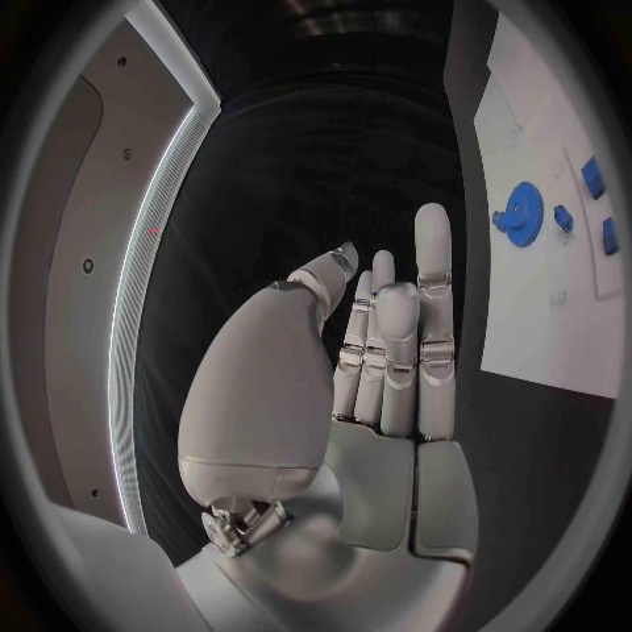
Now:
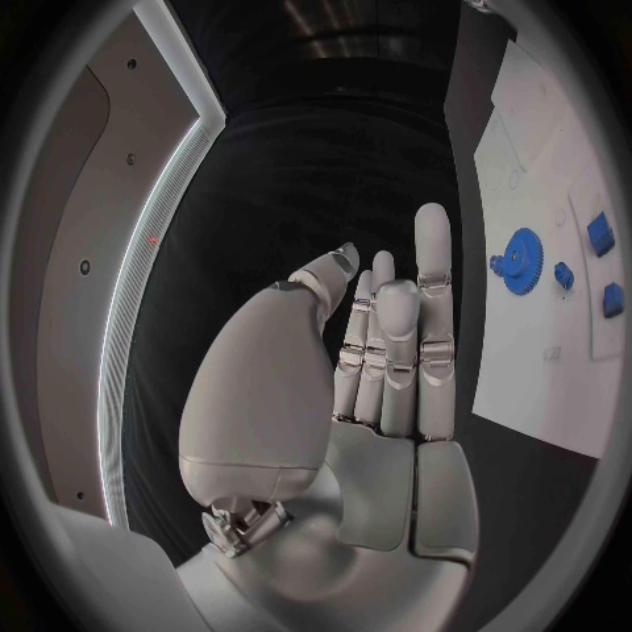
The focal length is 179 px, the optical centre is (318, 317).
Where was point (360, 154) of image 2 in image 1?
[358, 126]
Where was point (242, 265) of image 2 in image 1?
[245, 244]
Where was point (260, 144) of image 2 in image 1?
[256, 125]
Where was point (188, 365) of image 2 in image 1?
[196, 349]
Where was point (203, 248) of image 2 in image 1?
[205, 232]
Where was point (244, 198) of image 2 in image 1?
[243, 179]
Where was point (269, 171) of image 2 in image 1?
[267, 150]
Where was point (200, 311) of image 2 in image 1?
[205, 294]
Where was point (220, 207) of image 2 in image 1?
[220, 190]
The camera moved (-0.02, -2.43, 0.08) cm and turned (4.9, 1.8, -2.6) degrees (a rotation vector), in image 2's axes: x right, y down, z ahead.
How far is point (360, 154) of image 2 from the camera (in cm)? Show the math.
In image 1: (358, 126)
Lens distortion: too large to triangulate
Estimated depth: about 69.1 cm
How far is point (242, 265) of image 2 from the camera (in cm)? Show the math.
In image 1: (245, 244)
Lens distortion: too large to triangulate
Estimated depth: about 70.2 cm
